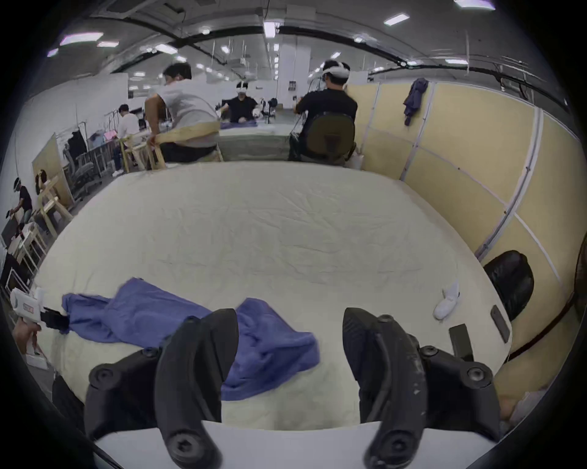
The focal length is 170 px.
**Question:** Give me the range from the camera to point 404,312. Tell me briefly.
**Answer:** Roughly 30.4 centimeters.

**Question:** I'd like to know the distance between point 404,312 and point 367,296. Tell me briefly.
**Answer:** Just about 9.5 centimeters.

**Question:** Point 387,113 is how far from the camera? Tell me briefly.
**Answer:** Somewhere near 145.1 centimeters.

